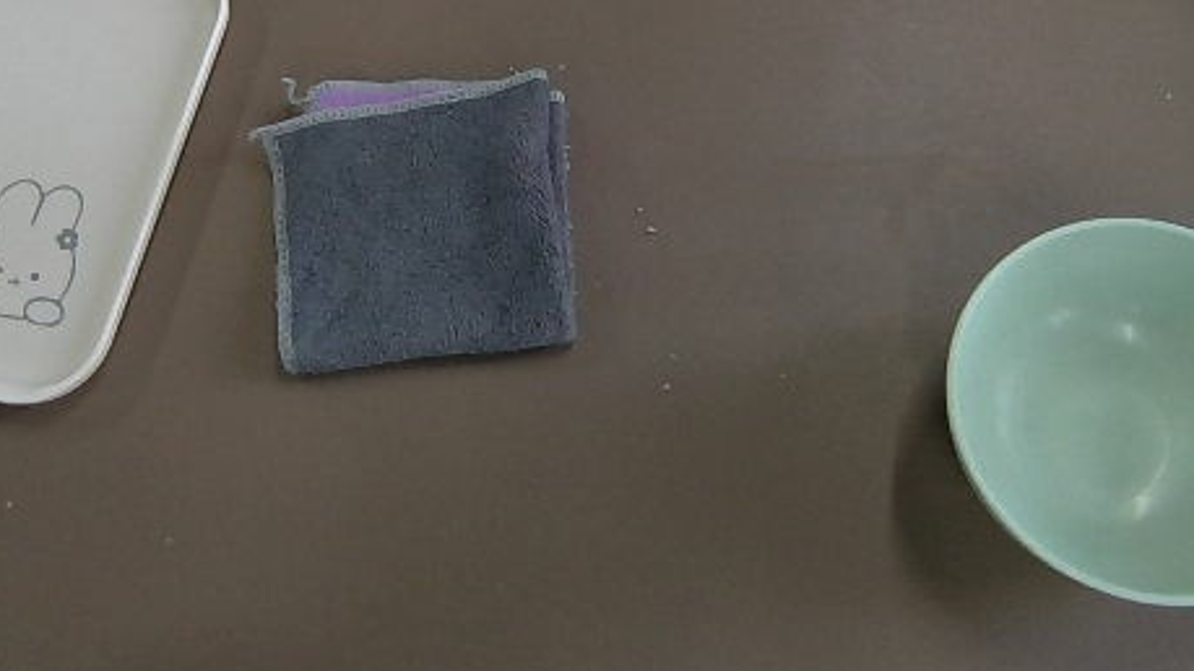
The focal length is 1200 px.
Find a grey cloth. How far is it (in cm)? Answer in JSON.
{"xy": [422, 201], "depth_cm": 51.5}
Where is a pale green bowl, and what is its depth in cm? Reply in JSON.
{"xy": [1145, 391], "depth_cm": 45.7}
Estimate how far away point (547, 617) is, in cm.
45.8
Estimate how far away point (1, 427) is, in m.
0.504
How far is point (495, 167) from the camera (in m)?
0.515
